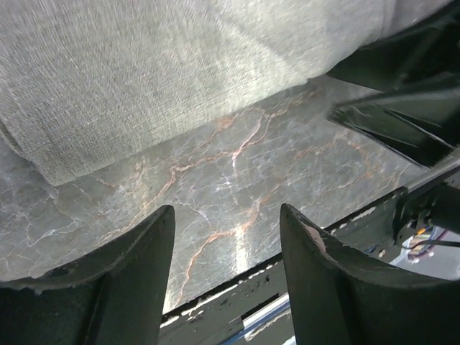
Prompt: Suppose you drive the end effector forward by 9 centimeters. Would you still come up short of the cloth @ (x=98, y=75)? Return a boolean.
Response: False

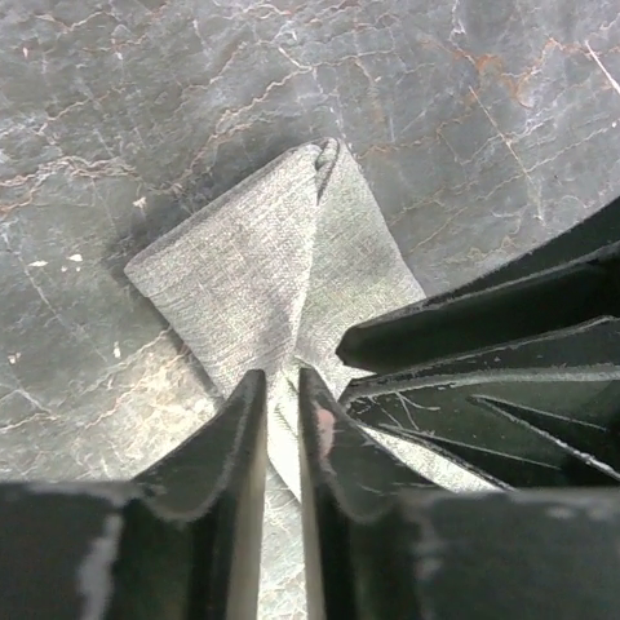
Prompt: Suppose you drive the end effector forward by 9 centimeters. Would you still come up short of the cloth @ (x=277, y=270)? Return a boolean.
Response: False

